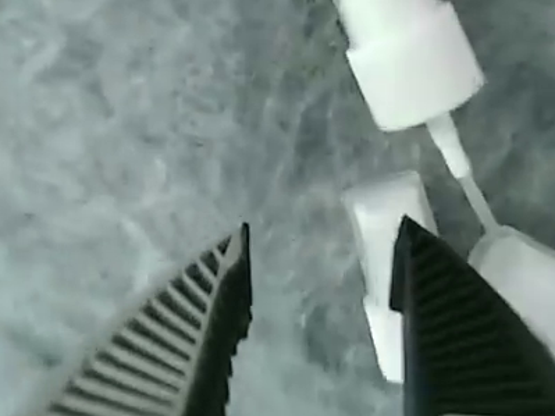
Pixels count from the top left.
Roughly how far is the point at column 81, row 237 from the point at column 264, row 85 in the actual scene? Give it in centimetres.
Roughly 5 centimetres
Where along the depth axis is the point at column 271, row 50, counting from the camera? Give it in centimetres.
Roughly 13 centimetres
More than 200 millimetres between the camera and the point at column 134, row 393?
No
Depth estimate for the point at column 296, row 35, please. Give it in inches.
Roughly 5 inches
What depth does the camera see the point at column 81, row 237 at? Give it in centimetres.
Roughly 15 centimetres
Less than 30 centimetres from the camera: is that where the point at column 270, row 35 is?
Yes
